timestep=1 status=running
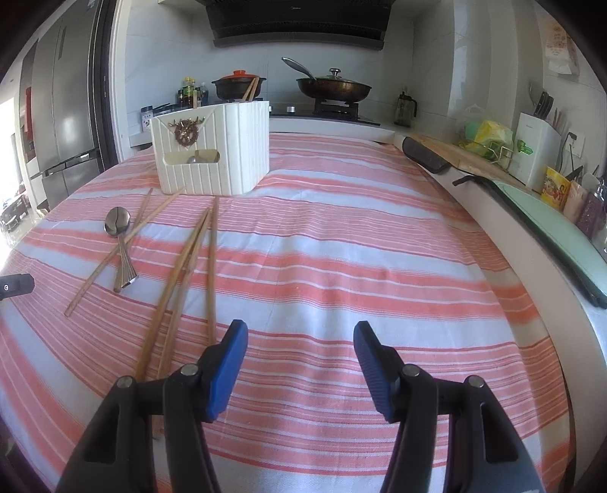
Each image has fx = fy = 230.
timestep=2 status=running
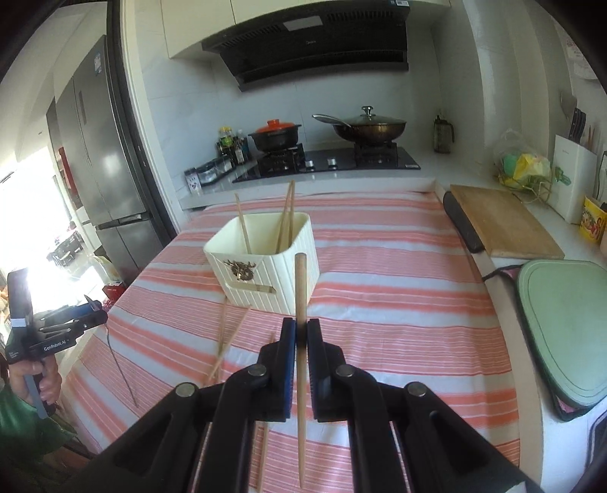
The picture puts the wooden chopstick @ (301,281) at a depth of 13 cm.
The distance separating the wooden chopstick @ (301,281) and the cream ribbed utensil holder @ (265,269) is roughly 20 cm.
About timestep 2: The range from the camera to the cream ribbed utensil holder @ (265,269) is 33 cm.
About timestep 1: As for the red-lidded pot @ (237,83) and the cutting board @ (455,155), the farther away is the red-lidded pot.
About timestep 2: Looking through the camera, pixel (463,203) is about 43 cm away.
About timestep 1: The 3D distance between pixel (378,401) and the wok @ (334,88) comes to 95 cm.
